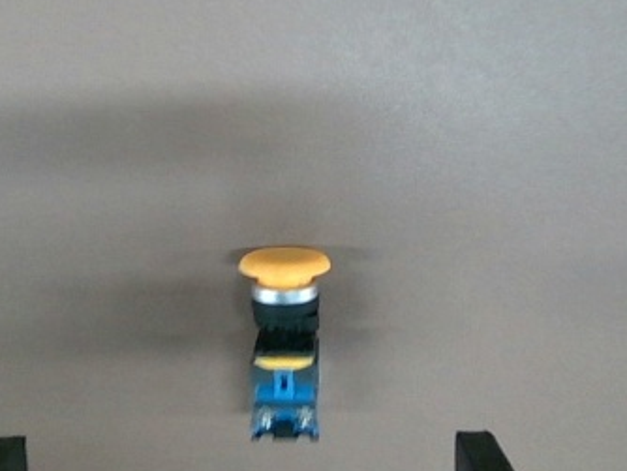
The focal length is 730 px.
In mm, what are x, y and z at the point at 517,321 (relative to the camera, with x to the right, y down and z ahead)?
(92, 39, 336)

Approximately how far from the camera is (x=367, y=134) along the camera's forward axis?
319 mm

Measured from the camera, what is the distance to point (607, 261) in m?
0.330

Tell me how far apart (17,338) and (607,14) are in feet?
0.990

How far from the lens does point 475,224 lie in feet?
1.071

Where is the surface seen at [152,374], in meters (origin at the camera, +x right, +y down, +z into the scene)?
(-0.075, 0.064, 0.342)

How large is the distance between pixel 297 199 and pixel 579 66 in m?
0.135

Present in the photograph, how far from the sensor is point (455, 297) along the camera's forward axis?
0.334 m

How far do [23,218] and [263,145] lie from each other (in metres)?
0.115

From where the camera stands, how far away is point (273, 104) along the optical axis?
0.316 metres

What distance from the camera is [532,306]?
0.334m

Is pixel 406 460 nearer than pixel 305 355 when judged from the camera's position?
No

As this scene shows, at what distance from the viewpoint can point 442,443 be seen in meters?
0.348

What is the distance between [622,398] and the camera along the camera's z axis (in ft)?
1.124

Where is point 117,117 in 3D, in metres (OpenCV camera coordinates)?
(-0.087, -0.053, 0.318)

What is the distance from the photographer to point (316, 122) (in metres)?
0.318

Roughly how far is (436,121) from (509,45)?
0.045 meters

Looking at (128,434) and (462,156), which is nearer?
(462,156)

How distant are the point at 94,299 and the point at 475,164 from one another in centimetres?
18.3

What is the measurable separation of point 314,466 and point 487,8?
223mm

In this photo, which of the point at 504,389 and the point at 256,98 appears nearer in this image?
the point at 256,98
